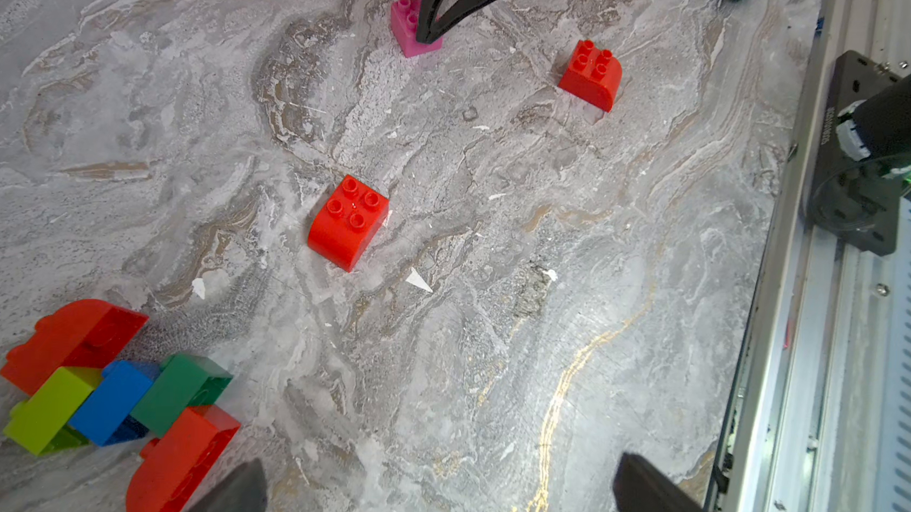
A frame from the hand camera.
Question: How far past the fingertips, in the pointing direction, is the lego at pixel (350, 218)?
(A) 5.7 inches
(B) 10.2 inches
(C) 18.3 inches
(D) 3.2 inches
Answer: (A) 5.7 inches

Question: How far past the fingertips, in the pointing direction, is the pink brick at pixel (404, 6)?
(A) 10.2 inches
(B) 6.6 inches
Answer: (A) 10.2 inches

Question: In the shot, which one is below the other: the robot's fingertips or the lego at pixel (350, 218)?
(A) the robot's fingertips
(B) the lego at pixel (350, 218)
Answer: (A) the robot's fingertips

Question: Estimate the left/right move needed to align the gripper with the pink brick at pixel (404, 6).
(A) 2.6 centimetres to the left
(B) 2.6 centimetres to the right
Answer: (A) 2.6 centimetres to the left

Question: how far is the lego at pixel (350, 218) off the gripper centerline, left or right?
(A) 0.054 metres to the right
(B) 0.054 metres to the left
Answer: (B) 0.054 metres to the left

